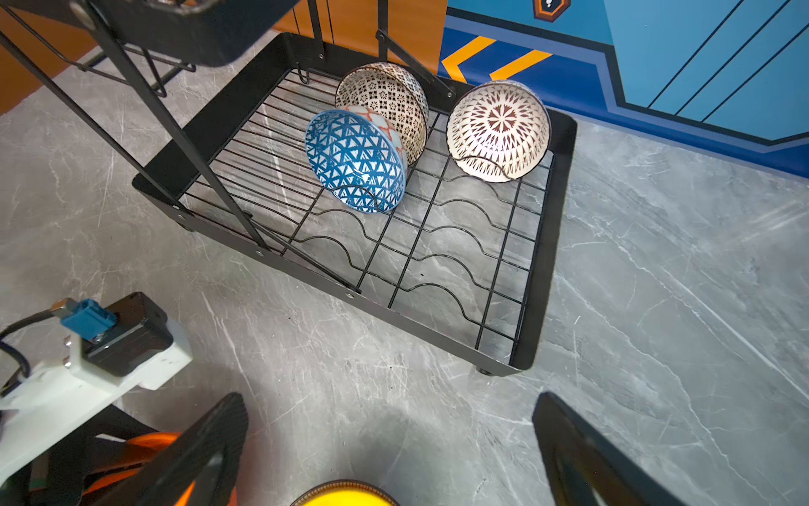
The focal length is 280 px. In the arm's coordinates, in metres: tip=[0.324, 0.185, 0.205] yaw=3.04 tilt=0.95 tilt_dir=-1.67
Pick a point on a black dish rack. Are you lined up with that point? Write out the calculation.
Black dish rack: at (543, 263)
Where the gripper would land, going straight down: (396, 408)
Error right in the picture ≈ 0.146 m
Error up in the picture ≈ 0.120 m
Picture right, in the arm's axes = (cos(yaw), sin(yaw)) = (cos(3.04), sin(3.04)) = (-0.995, 0.101)
Picture up, in the arm's axes = (-sin(yaw), cos(yaw)) = (-0.101, -0.995)
Move = error right × picture right + error up × picture up = 0.146 × (-0.995, 0.101) + 0.120 × (-0.101, -0.995) = (-0.157, -0.105) m
Target = tip + move = (0.324, 0.185) + (-0.157, -0.105) = (0.167, 0.080) m
Distance to move = √((-0.157)² + (-0.105)²) = 0.189 m
Lined up (within 0.02 m)? 0.189 ≥ 0.02, so no
